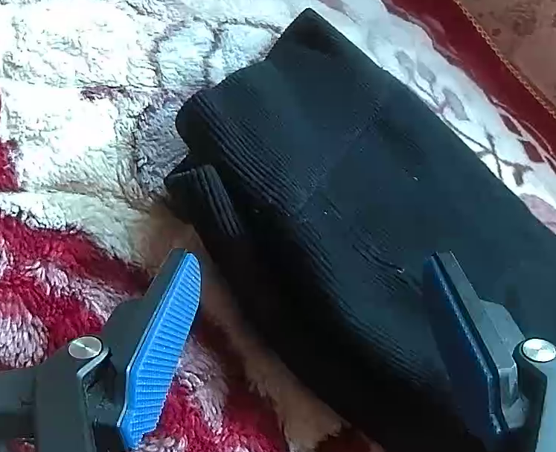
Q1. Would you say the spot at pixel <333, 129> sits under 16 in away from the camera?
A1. yes

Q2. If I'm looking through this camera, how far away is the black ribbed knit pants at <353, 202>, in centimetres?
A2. 15.6 cm from the camera.

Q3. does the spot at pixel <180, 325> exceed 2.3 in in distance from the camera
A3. yes

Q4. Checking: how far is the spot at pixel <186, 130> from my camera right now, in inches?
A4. The spot at pixel <186, 130> sits about 5.6 in away.

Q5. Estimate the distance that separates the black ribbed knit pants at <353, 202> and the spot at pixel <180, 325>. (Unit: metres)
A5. 0.076 m

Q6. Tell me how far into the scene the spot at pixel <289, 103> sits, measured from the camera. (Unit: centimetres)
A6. About 16.0 cm.

